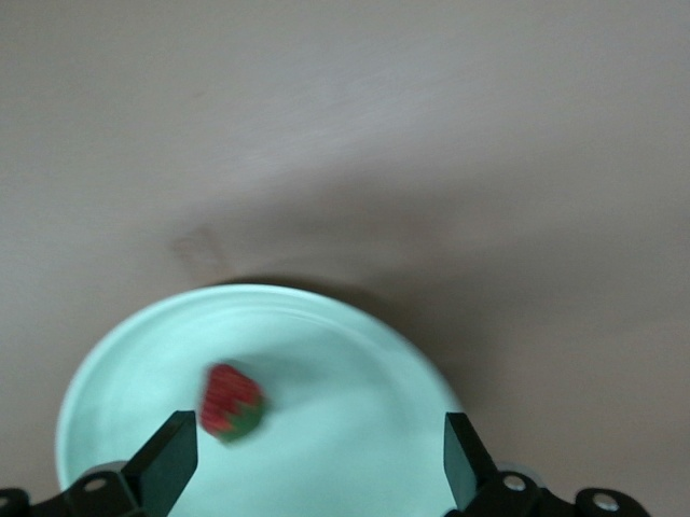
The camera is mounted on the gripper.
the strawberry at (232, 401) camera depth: 19.2 centimeters
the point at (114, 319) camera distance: 21.3 centimeters
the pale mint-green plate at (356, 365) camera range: 20.9 centimeters
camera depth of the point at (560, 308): 20.7 centimeters
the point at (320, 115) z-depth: 19.0 centimeters
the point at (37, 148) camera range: 19.6 centimeters
